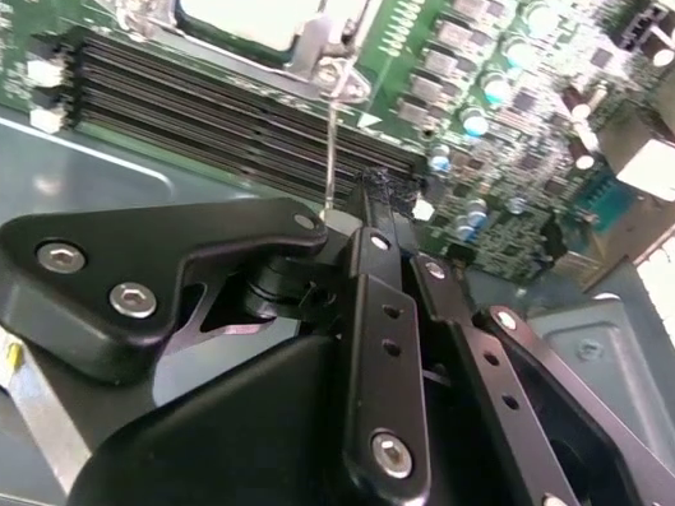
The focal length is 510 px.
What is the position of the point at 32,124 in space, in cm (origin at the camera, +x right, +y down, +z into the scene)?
(-11.5, -4.9, 18.8)

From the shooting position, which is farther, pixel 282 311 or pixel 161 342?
pixel 282 311

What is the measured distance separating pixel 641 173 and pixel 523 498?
140 millimetres

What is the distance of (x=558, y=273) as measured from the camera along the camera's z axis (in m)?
0.208

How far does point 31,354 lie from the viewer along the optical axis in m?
0.068

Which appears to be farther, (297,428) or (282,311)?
(282,311)

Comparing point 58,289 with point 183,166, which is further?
point 183,166

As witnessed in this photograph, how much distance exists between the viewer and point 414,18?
0.550 feet

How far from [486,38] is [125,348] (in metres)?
0.154

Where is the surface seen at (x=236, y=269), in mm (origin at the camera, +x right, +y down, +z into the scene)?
(-21, 3, 104)

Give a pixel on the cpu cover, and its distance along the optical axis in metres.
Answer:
(314, 51), 0.172 metres

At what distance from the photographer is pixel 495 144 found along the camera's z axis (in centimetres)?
19.7

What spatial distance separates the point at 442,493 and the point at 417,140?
0.499 feet

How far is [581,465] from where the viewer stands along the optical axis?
0.303ft

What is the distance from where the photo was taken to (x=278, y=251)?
106mm

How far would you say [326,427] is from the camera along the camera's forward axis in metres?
0.070

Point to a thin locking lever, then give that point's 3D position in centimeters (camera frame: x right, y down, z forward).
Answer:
[332, 143], at (-0.2, -4.4, 20.2)

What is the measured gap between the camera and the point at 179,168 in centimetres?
21.8

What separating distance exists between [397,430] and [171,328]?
34 mm
